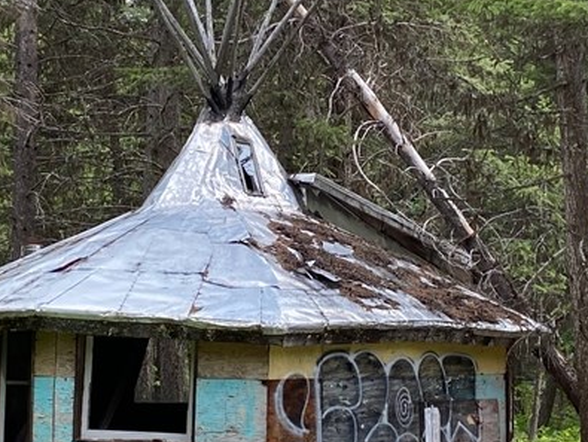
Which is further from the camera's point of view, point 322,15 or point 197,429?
point 322,15

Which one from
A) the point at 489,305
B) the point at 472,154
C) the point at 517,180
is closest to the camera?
the point at 489,305

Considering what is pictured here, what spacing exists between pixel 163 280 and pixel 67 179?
9.14 m

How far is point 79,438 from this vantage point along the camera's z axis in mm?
10521

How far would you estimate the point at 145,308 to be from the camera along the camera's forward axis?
10.3 meters

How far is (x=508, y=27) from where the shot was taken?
43.7ft

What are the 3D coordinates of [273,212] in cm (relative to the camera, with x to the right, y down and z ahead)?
(-24, -10, 1301)

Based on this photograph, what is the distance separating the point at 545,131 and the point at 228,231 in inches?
225

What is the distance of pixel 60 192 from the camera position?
19975mm

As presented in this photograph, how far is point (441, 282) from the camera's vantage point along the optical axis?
12858mm

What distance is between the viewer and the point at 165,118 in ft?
60.6

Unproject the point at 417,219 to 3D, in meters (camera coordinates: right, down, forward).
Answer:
(2.07, -0.02, 18.91)

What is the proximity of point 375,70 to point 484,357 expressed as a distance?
4701mm

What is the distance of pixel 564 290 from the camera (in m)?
18.6

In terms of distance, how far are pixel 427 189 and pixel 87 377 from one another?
5561 mm

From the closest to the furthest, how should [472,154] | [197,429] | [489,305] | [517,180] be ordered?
[197,429], [489,305], [472,154], [517,180]

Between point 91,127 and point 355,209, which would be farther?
point 91,127

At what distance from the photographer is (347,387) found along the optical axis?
1074cm

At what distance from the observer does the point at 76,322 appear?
1023 centimetres

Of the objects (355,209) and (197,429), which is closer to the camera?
(197,429)

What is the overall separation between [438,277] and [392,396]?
2.41 meters

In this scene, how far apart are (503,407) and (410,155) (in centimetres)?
365

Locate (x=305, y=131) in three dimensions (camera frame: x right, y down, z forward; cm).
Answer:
(17, -127, 1602)
